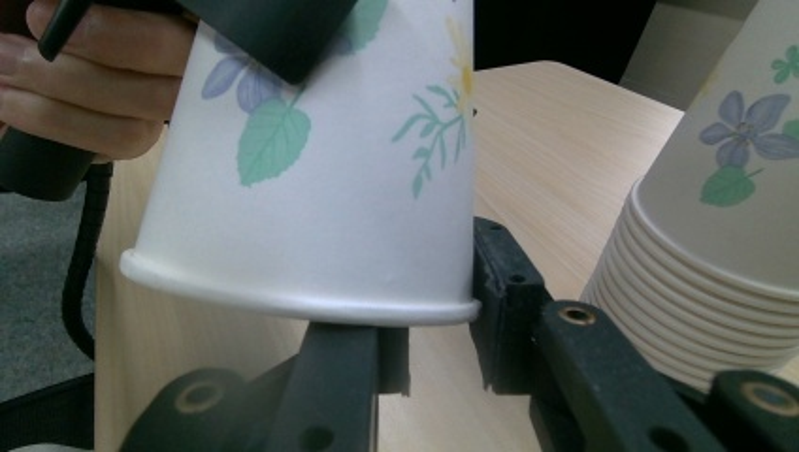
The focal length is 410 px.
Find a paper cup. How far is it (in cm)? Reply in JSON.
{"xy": [309, 219], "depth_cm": 6.8}
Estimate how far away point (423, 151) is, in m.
0.07
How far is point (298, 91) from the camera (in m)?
0.07
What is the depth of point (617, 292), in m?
0.16
